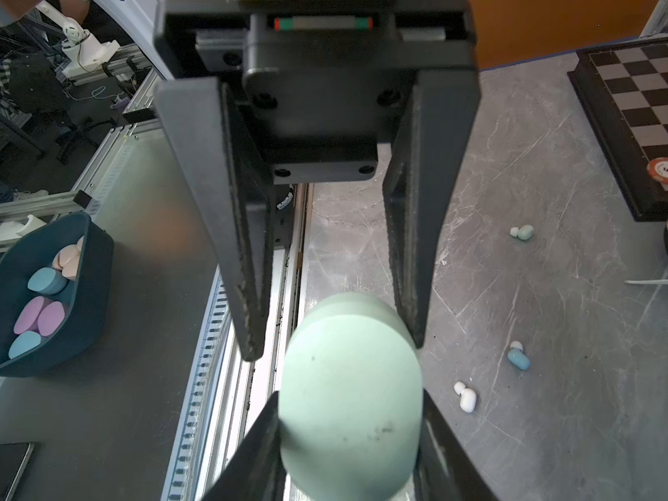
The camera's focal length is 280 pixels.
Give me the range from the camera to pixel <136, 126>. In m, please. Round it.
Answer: About 0.78 metres.
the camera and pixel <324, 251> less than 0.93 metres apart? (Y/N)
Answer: Y.
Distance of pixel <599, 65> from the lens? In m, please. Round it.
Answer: About 0.42 metres.
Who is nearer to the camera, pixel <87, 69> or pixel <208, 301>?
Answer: Pixel <208, 301>.
